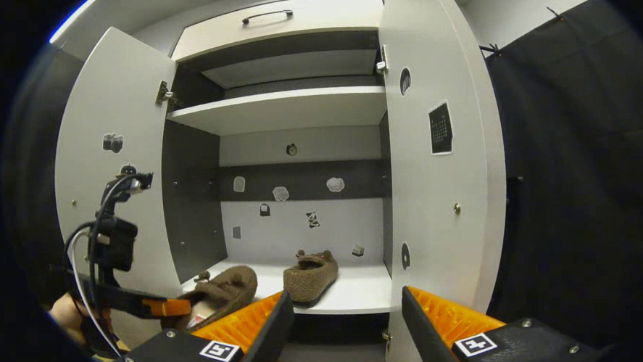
Q: Give me the range from the camera to the shelved slipper at (311, 276). Use a full sentence. Answer 'can't see it' if you can't see it.
A: The camera's distance to the shelved slipper at (311, 276) comes out to 41.1 centimeters.
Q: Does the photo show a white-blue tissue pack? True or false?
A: False.
Q: how far the handle at (267, 14) from the spot at (220, 113)
Use a full sentence. Answer 'can't see it' if you can't see it.
A: The direct distance between the handle at (267, 14) and the spot at (220, 113) works out to 30.5 centimeters.
